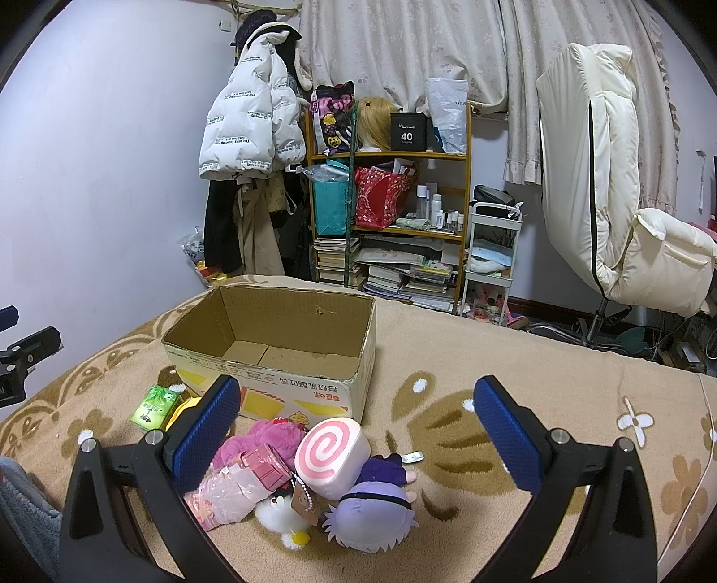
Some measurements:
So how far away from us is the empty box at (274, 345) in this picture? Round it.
43 centimeters.
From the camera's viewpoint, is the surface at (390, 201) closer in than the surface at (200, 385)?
No.
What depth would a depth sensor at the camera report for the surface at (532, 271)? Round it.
117 centimeters.
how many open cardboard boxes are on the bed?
Just one.
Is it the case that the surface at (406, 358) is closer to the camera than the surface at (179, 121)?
Yes.
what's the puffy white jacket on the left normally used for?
It's worn to keep a person warm in cold weather.
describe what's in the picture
A two-finger gripper faces a tan floral blanket with a cardboard box and a pile of plush toys on it, with a cluttered shelf, hanging coats, curtains and a cream padded chair behind.
